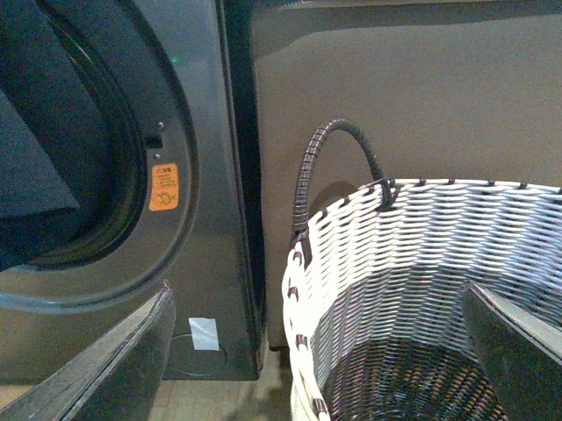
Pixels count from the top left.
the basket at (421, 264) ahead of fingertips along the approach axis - 27 cm
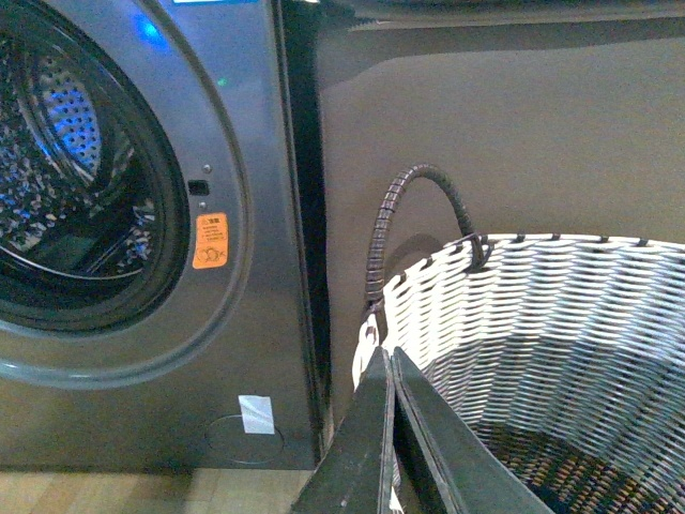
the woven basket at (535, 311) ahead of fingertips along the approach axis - 26 cm
